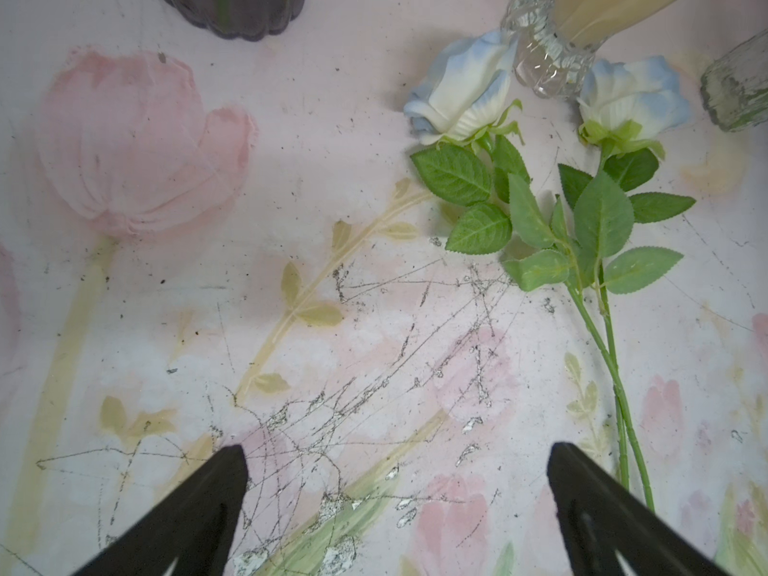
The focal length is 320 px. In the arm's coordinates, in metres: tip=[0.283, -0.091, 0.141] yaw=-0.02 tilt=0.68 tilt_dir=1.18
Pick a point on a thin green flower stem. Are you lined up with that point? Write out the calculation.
Thin green flower stem: pixel (574, 294)
Where the gripper would land, going straight down: (343, 392)
Offset right in the picture ~ 0.181 m
Offset up in the picture ~ 0.066 m
Picture right, in the arm's axes = (cos(yaw), sin(yaw)) = (cos(-0.02), sin(-0.02)) = (1.000, -0.020)
Picture up, in the arm's axes = (-sin(yaw), cos(yaw)) = (0.020, 1.000)
Move = offset right * picture right + offset up * picture up = 0.181 * (1.000, -0.020) + 0.066 * (0.020, 1.000) = (0.182, 0.062) m
Target = tip + move = (0.283, -0.091) + (0.182, 0.062) = (0.465, -0.029) m
Distance to move = sqrt(0.182**2 + 0.062**2) = 0.192 m
Lined up (within 0.02 m)? 0.192 >= 0.02, so no
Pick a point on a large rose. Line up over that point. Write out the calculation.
Large rose: pixel (456, 102)
Where the gripper would land, going straight down: (343, 392)
Offset right in the picture ~ 0.060 m
Offset up in the picture ~ 0.172 m
Picture right, in the arm's axes = (cos(yaw), sin(yaw)) = (cos(-0.02), sin(-0.02)) = (1.000, -0.020)
Picture up, in the arm's axes = (-sin(yaw), cos(yaw)) = (0.020, 1.000)
Move = offset right * picture right + offset up * picture up = 0.060 * (1.000, -0.020) + 0.172 * (0.020, 1.000) = (0.063, 0.171) m
Target = tip + move = (0.283, -0.091) + (0.063, 0.171) = (0.346, 0.080) m
Distance to move = sqrt(0.063**2 + 0.171**2) = 0.182 m
Lined up already (within 0.02 m)? 0.182 >= 0.02, so no
